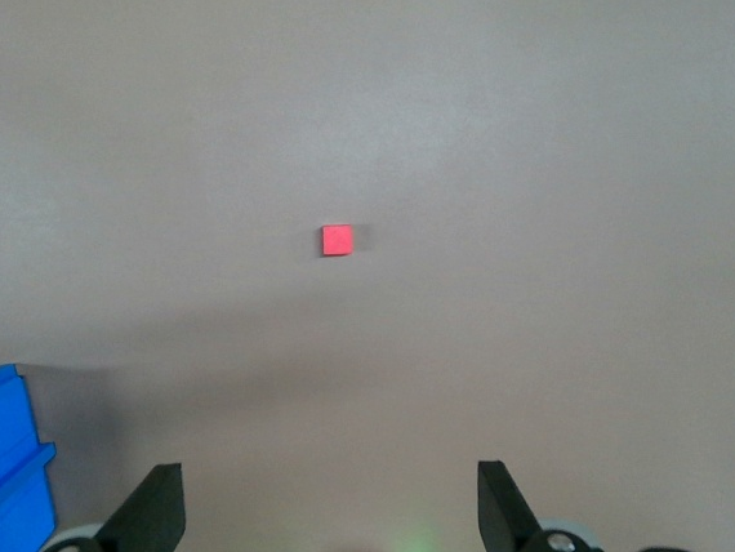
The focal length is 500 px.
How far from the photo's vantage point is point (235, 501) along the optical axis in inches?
27.42

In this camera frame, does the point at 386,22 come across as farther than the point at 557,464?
No

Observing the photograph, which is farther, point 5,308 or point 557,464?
point 557,464

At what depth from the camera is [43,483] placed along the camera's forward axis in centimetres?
65.3

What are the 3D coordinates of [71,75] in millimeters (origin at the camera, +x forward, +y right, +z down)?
(602, -358, -243)

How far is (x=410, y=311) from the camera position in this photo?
67.3 centimetres

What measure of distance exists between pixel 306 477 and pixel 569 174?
549mm

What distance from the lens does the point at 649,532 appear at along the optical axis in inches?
29.41

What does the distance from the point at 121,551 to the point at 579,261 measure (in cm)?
66.7

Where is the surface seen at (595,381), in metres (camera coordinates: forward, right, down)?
(0.705, 0.323, 0.150)

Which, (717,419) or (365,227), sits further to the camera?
(717,419)

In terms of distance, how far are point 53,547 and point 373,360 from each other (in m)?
0.58

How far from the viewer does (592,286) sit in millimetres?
684

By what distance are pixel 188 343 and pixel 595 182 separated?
0.58 metres

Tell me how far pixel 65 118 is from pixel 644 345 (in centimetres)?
82.1

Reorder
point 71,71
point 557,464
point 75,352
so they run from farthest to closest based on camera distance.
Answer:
point 557,464 > point 75,352 > point 71,71

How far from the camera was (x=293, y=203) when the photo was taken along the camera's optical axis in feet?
2.11

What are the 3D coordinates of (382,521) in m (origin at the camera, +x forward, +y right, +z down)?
(0.716, 0.022, 0.358)

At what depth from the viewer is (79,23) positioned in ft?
1.95

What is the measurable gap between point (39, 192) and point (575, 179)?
0.69 m

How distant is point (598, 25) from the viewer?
633 mm

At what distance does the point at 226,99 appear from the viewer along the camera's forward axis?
2.027ft

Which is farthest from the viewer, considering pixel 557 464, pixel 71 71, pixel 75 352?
pixel 557 464
